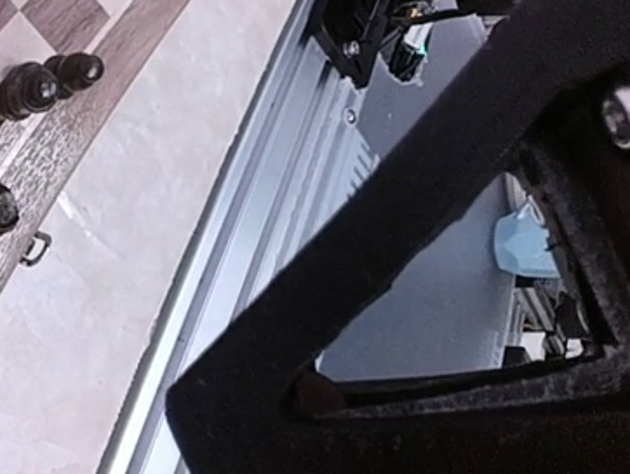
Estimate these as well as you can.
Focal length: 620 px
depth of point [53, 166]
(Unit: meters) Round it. The depth is 0.20 m.
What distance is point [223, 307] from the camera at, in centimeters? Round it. 31 cm or so.
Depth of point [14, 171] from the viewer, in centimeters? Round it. Maybe 19 cm.
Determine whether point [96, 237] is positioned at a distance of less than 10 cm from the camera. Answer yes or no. no
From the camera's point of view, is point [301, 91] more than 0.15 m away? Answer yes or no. yes
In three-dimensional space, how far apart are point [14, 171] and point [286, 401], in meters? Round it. Just about 0.17 m.
